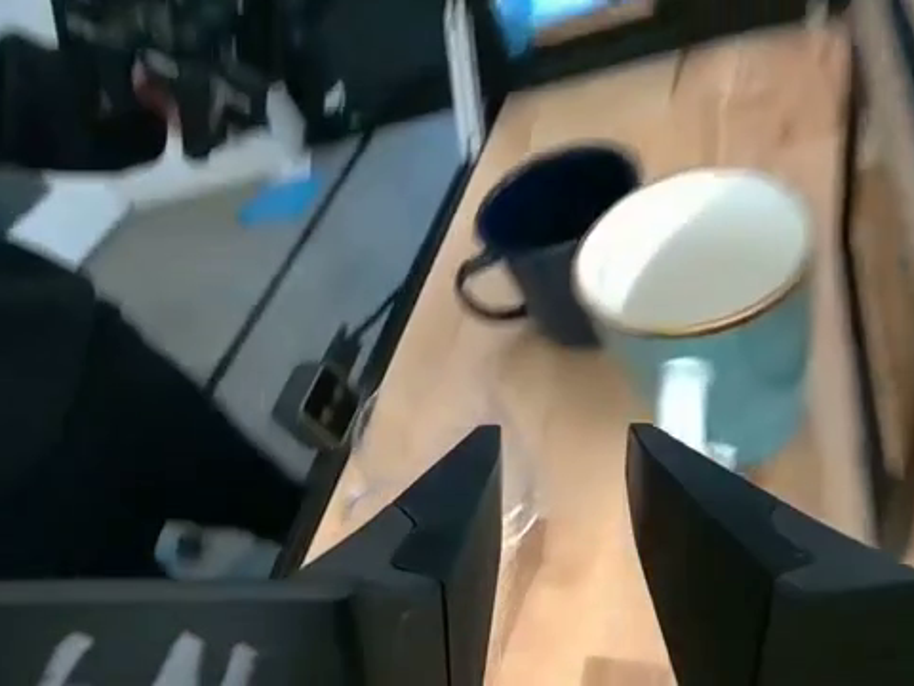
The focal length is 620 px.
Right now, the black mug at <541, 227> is 307 millimetres from the gripper tips.
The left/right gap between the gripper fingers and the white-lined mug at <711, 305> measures 61 millimetres to the right.
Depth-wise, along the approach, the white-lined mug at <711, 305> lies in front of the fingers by 120 millimetres.
